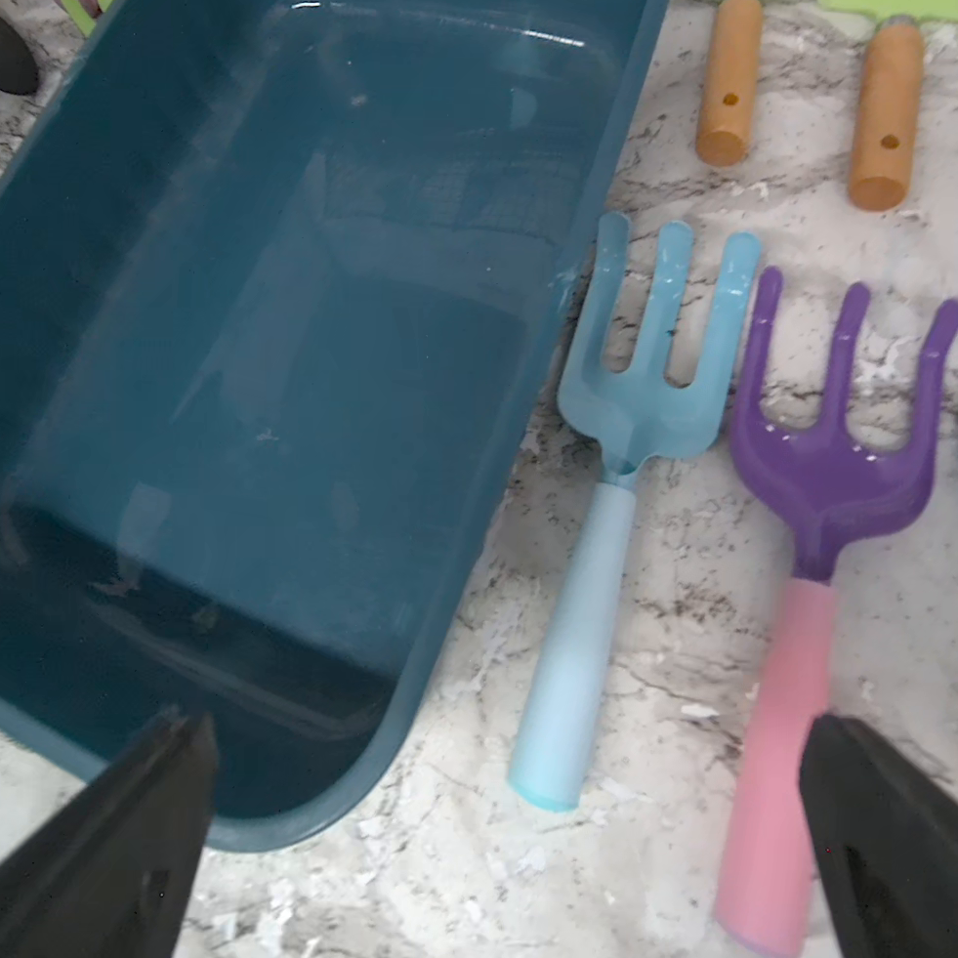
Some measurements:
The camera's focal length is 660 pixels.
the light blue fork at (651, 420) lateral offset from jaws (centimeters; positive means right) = 6
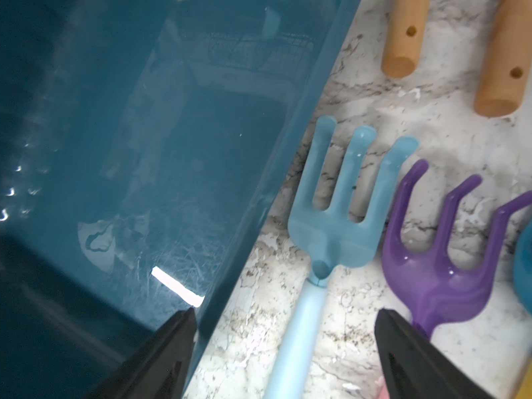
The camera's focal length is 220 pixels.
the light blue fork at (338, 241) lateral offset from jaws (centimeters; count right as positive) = 4
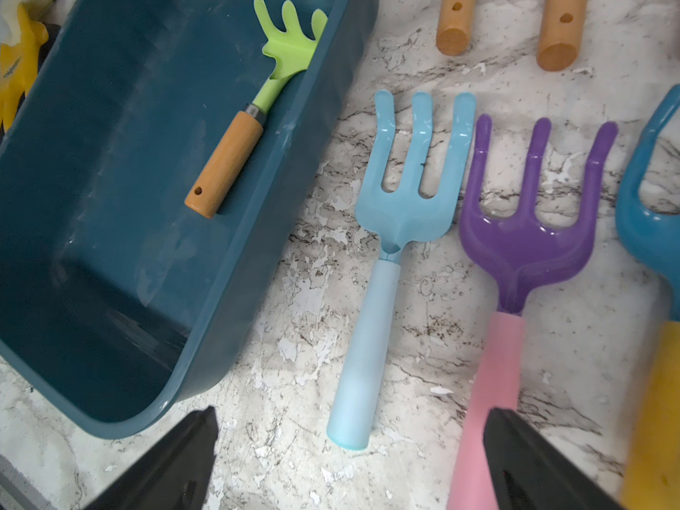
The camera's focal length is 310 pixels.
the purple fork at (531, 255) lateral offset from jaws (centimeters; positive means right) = 11
